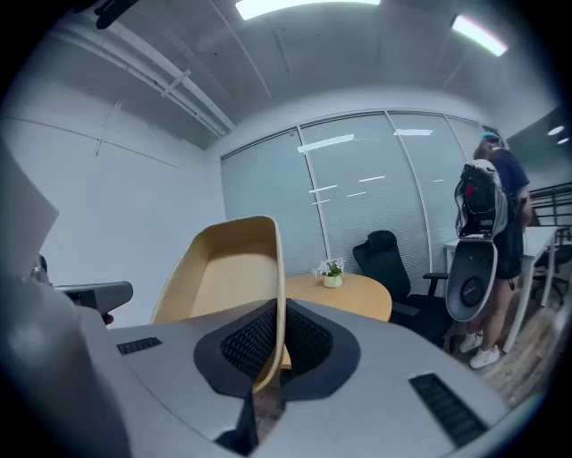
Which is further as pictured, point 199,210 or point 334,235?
point 199,210

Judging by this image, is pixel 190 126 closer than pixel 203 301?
No

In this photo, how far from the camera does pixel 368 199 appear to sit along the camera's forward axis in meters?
1.180

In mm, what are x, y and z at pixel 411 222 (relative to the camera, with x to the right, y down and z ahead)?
(1272, -93, 1073)

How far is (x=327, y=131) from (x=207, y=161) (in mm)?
1554

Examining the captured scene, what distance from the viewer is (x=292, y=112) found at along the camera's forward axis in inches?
51.40

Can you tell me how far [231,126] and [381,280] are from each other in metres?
2.334

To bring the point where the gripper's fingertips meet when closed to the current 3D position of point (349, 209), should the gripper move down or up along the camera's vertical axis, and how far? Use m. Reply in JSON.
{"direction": "up", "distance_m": 0.263}

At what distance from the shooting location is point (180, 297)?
12.1 centimetres

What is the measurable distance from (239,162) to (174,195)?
0.821 meters

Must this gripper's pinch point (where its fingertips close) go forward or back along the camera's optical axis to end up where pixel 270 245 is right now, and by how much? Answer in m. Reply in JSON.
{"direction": "forward", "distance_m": 0.066}

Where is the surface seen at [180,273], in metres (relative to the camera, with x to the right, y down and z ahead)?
(-0.120, 0.048, 0.129)

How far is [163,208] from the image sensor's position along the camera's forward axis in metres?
0.971

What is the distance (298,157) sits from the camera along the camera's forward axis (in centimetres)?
133.1

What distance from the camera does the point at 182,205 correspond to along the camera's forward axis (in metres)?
1.187

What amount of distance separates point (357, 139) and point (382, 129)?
36.4 centimetres

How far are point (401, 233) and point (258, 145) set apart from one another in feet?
6.013

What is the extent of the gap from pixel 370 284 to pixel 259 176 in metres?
1.436

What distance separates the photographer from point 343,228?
1245mm

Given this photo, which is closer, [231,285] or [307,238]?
[231,285]

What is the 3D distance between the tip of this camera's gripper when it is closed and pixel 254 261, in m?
0.066

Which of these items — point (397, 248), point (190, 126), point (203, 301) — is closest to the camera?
point (203, 301)

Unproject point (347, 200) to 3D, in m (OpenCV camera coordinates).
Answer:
(0.598, -0.298, 1.230)

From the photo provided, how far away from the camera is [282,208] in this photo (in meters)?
1.382

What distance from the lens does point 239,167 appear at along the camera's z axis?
4.889ft

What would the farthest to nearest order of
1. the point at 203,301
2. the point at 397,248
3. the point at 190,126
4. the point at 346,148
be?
the point at 190,126 > the point at 346,148 > the point at 397,248 > the point at 203,301

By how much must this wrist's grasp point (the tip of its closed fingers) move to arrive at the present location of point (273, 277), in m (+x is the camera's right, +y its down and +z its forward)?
(-0.007, 0.000, 0.042)
